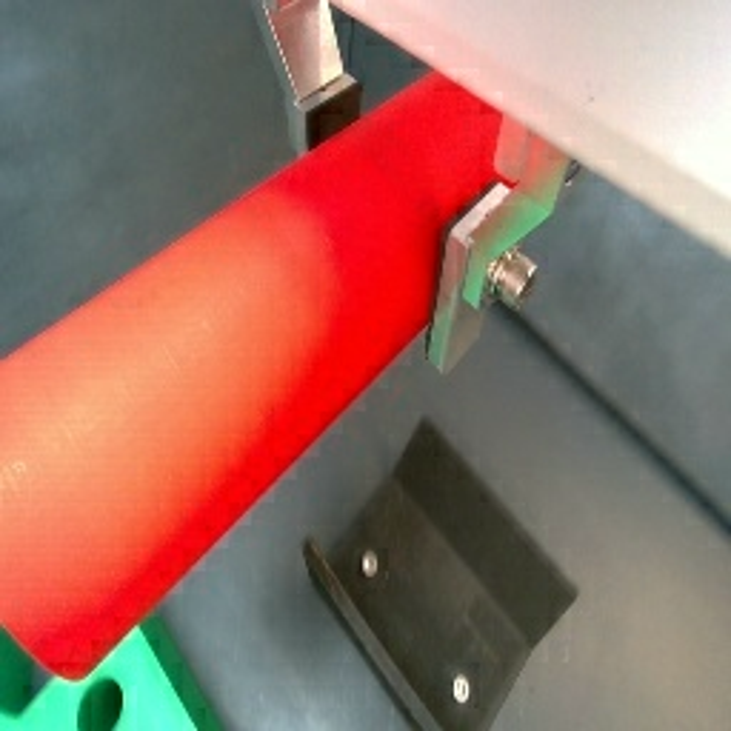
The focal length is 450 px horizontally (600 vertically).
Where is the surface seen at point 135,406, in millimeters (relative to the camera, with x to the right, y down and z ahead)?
(-43, 6, 87)

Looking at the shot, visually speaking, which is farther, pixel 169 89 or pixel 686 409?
pixel 169 89

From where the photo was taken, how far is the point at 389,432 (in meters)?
0.332

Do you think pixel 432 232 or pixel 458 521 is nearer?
pixel 432 232

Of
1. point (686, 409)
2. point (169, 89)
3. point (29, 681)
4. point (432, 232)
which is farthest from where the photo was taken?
point (169, 89)

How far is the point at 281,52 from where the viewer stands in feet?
0.422

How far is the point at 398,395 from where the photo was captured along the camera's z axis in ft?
1.129

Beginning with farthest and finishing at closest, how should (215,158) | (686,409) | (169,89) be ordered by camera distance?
(215,158)
(169,89)
(686,409)

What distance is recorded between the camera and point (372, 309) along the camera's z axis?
11.4cm

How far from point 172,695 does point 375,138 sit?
21.9 cm

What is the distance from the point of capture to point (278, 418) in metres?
0.103

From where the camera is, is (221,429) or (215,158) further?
(215,158)

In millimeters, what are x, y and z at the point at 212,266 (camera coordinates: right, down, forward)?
(-32, -17, 101)

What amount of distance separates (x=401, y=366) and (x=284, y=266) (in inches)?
10.05

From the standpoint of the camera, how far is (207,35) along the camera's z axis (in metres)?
0.353

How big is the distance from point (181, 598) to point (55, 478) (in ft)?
0.765

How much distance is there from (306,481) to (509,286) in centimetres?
23.0

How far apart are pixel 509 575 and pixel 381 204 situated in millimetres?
222

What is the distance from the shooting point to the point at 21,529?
7.8 cm

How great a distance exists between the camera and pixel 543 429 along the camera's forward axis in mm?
336

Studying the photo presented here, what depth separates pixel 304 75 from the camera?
13.5 centimetres

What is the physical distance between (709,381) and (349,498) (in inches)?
10.07

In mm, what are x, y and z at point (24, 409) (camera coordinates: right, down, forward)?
(-62, 6, 83)
